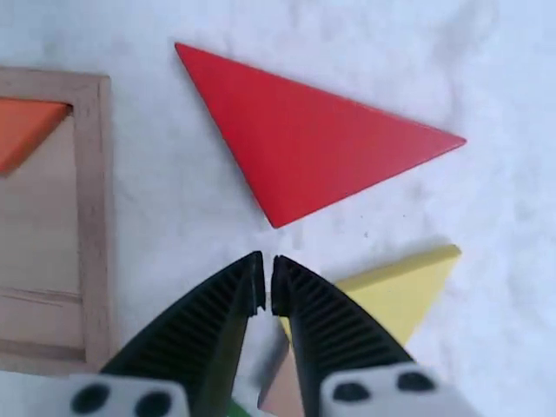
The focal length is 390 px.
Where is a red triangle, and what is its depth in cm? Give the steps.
Position in the image: (313, 140)
Opposite edges: (275, 228), (321, 89)
Apparent span = √((321 − 275)² + (228 − 89)²) = 146 px
Physical span ≈ 4.7 cm
Distance from the camera = focal length × physical span ÷ apparent span = 390 × 4.7 ÷ 146 = 12.6 cm
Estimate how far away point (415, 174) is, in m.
0.13
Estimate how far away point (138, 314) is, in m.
0.16
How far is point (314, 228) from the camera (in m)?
0.14
